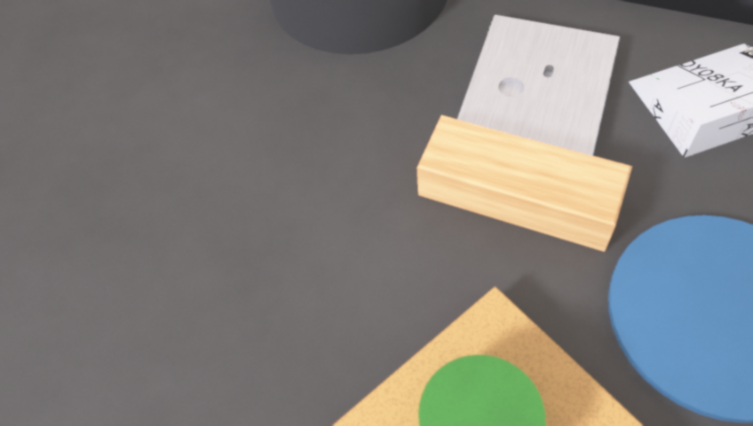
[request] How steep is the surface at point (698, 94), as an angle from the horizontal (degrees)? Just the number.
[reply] 26
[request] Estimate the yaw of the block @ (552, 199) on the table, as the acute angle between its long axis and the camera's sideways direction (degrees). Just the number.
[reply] 23
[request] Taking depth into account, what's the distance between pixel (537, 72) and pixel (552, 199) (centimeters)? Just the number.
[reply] 8.2
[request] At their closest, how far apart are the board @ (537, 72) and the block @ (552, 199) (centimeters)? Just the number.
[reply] 0.4
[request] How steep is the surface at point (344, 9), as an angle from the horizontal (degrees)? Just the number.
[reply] 90
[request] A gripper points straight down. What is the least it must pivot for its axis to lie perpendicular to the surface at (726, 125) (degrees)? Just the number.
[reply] 90
